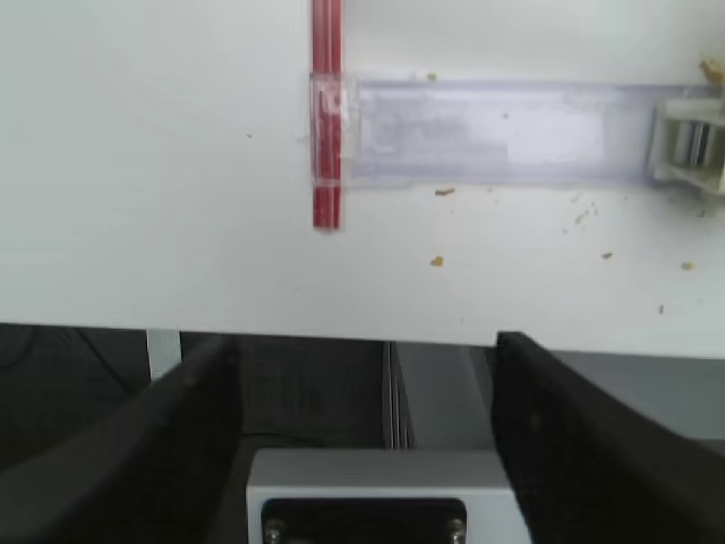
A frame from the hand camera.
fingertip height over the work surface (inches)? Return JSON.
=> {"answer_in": 4.0}
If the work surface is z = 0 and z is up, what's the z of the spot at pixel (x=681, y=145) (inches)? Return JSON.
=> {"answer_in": 0.8}
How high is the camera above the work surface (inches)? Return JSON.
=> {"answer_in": 8.1}
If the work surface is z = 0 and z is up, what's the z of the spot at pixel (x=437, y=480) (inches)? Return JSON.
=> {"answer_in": 0.8}
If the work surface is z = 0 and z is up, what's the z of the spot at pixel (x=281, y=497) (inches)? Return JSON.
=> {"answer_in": 1.1}
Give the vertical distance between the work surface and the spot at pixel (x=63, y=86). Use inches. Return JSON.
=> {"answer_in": 0.0}
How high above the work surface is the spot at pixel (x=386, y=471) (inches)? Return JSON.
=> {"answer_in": 0.7}
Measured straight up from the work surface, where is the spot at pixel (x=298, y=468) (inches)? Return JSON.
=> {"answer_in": 0.7}
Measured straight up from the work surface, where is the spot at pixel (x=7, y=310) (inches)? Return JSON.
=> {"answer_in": 0.0}
